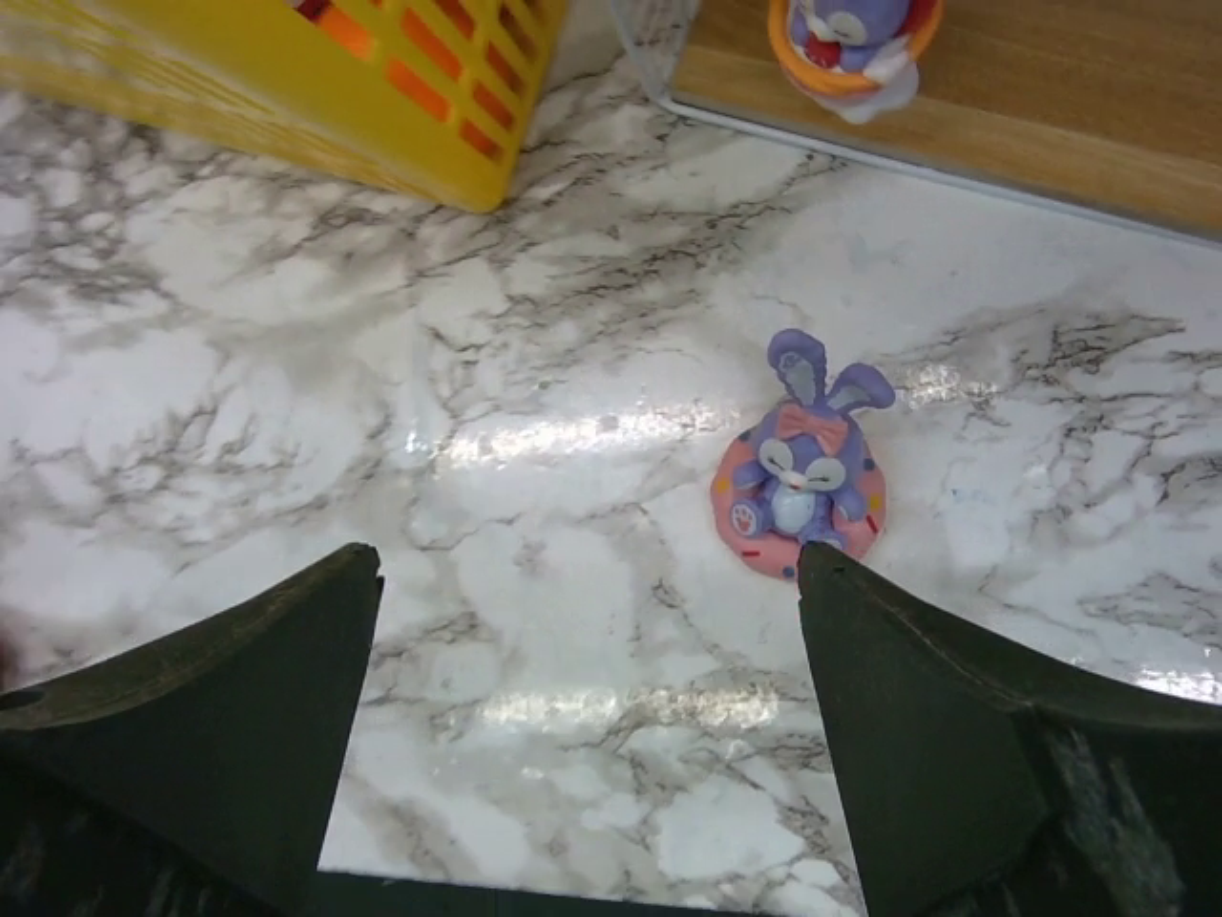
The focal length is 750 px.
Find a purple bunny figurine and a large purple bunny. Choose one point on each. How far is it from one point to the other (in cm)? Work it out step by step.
Purple bunny figurine: pixel (837, 29), depth ≈ 21.8 cm
Large purple bunny: pixel (808, 444), depth ≈ 23.7 cm
Difference in the image plane ≈ 12.2 cm
Depth difference = 23.7 - 21.8 = 1.9 cm
Straight-line distance = √(difference in the image plane² + depth difference²) = √(12.2² + 1.9²) = 12.3 cm
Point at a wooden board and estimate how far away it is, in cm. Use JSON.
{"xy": [1072, 100], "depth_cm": 25.1}
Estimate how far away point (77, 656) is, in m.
0.402
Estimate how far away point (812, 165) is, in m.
0.290
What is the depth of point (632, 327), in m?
0.310
